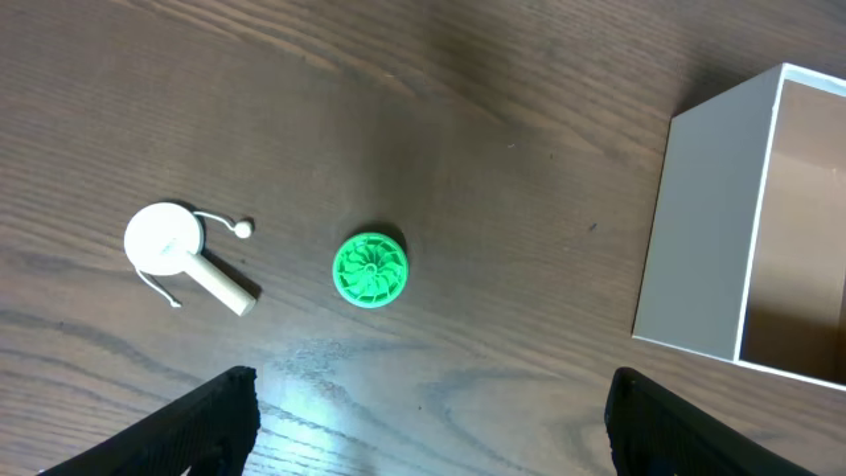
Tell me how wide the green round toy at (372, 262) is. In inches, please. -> 2.0 inches
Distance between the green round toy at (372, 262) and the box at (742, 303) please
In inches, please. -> 8.9 inches
